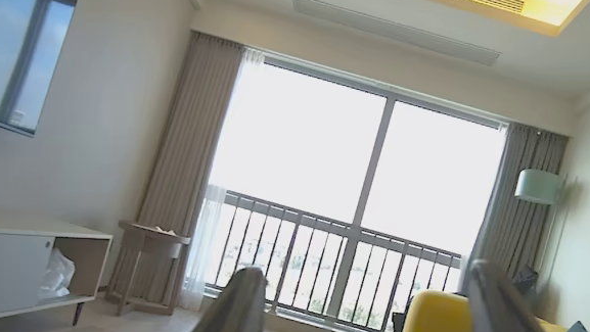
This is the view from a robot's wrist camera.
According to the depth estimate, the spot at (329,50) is 3.81 m from the camera.
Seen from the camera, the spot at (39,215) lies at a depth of 2.60 m.
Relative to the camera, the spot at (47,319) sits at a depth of 2.67 m.
